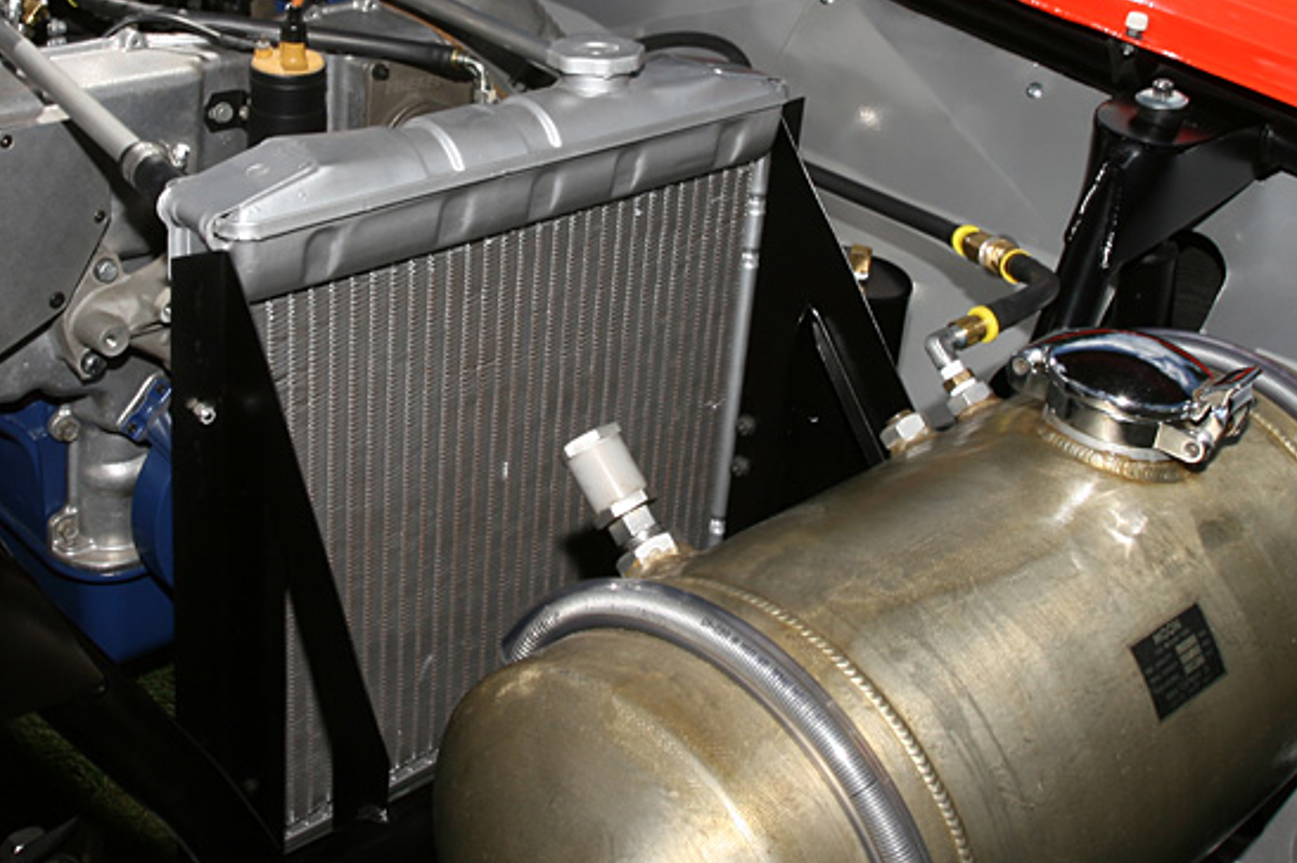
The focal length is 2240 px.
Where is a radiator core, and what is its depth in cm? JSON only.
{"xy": [492, 435], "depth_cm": 153.5}
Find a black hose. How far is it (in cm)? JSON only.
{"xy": [264, 34], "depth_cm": 173.3}
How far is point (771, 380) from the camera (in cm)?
169.6
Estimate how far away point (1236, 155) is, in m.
1.672
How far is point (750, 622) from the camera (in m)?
1.207
